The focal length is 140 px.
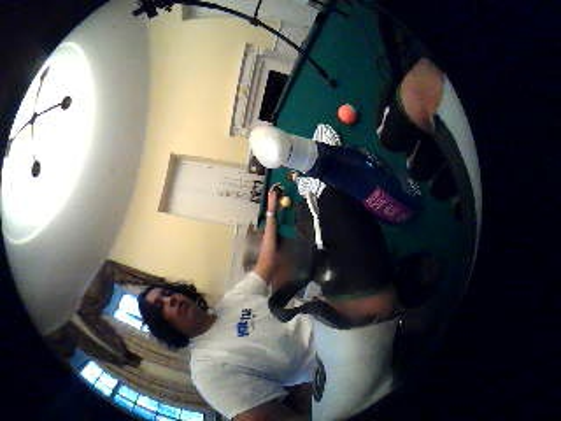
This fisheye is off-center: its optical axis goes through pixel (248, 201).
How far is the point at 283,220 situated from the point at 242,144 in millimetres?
2707

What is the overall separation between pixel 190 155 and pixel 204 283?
285.1cm

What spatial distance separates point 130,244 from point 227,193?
2.602m

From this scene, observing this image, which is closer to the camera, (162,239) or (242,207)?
(162,239)

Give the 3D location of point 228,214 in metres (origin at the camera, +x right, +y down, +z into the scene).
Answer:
(-0.480, 0.318, 3.234)

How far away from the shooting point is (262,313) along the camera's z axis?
44.7 centimetres

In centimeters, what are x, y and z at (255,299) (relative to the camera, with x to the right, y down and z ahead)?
(2.9, 44.9, 53.8)

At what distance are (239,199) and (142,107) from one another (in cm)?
329.1

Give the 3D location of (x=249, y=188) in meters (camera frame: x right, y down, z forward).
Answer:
(0.026, -0.329, 3.383)

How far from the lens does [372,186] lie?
0.349 feet

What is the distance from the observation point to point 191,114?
2.597 meters

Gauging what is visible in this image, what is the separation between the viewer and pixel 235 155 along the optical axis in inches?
121.88

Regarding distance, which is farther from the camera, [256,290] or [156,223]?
[156,223]

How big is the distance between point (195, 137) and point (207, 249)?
2542 mm

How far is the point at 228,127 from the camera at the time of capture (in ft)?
9.127

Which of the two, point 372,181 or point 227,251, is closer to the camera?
point 372,181

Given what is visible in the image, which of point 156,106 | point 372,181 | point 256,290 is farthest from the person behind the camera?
point 156,106

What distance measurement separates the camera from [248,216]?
10.739 feet

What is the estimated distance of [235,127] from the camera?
2791 mm

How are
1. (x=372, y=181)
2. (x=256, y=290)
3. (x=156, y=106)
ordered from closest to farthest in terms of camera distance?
(x=372, y=181)
(x=256, y=290)
(x=156, y=106)

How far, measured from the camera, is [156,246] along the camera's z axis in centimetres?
246.5

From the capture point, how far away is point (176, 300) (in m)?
0.392

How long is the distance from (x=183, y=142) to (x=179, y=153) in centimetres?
27.4
